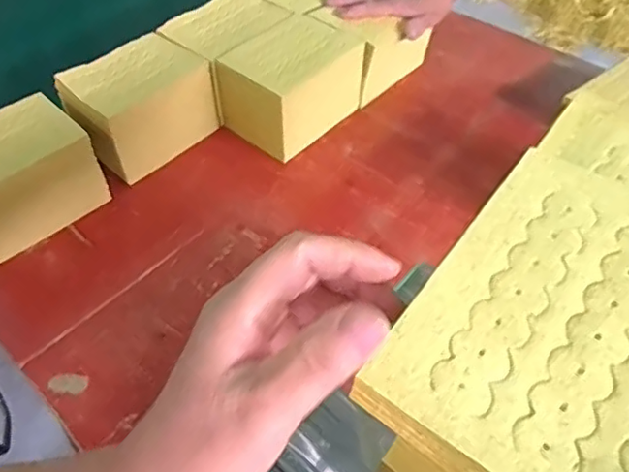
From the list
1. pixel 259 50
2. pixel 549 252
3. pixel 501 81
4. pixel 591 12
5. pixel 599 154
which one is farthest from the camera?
pixel 591 12

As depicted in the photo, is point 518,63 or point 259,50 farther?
point 518,63

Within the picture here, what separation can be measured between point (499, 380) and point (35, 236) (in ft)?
1.826

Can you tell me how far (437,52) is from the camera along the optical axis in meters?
0.923

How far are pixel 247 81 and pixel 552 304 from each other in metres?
0.528

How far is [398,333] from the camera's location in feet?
0.783

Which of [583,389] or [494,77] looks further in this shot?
[494,77]

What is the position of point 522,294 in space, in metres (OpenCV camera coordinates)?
(0.083, 0.023, 0.261)

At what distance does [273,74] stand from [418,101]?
0.255 m

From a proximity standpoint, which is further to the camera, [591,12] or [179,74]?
[591,12]

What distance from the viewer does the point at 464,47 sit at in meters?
0.941

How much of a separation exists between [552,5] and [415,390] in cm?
273.7

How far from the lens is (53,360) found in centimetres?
56.0

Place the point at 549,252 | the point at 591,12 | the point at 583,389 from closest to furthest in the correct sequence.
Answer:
1. the point at 583,389
2. the point at 549,252
3. the point at 591,12

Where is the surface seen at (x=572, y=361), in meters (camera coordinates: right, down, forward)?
(0.095, 0.046, 0.245)

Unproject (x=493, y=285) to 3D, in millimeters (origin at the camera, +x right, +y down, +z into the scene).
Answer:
(72, 19, 262)

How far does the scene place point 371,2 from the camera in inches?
31.71

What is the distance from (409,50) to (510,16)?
1.988m

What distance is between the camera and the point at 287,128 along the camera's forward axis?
73.0 cm

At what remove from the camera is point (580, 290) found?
0.865 ft

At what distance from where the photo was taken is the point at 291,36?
0.758m

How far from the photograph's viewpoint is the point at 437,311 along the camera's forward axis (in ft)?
0.819

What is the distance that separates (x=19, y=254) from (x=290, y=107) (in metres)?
0.371
